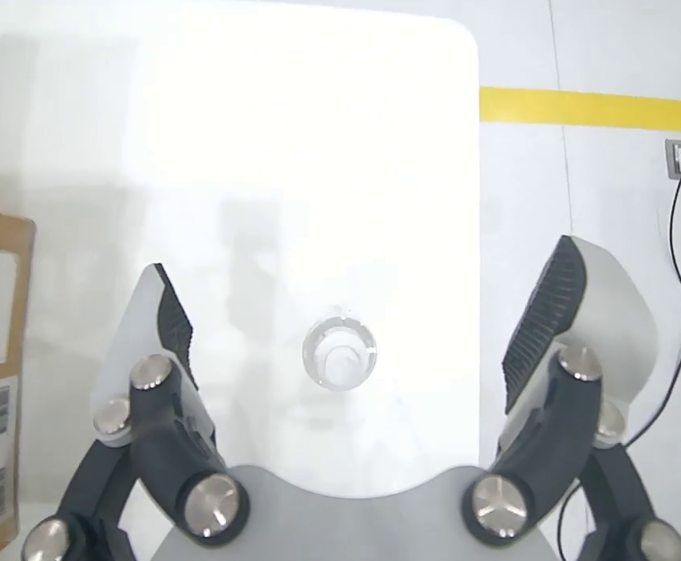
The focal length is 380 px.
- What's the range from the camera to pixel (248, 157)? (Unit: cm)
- ~29.7 cm
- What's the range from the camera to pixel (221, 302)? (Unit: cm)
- ~29.7 cm
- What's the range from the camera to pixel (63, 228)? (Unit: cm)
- ~29.3 cm
